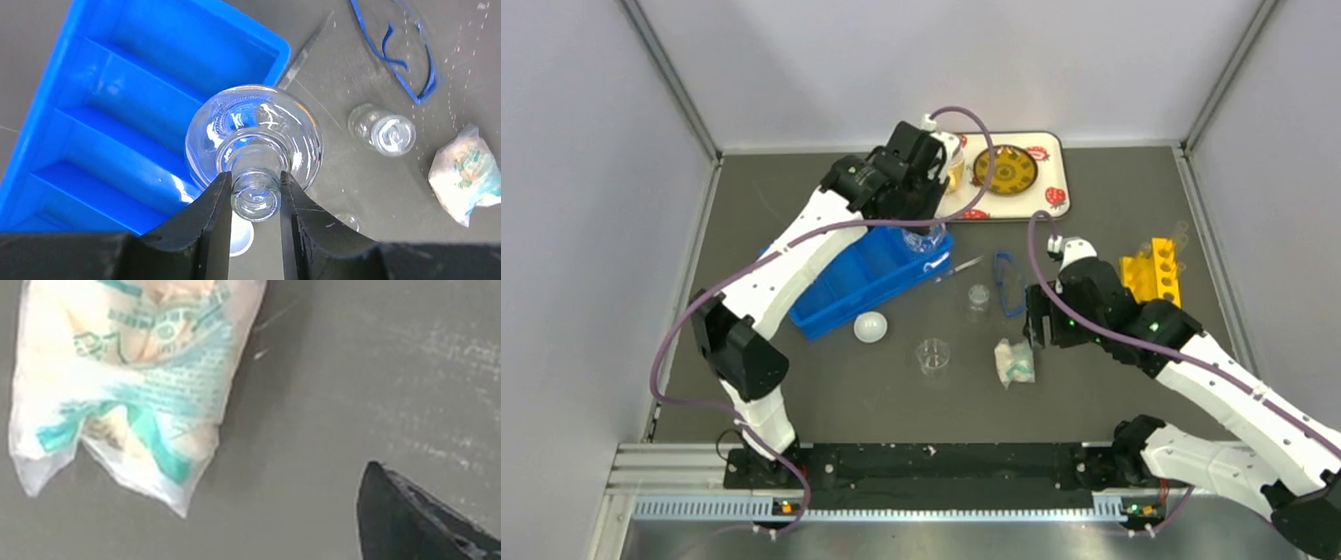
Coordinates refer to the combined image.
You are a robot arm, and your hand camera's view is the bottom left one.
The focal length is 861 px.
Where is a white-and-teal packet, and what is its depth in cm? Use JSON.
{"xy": [130, 370], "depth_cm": 26.3}
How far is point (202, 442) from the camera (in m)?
0.279
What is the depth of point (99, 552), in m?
0.317
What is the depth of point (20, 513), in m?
0.320
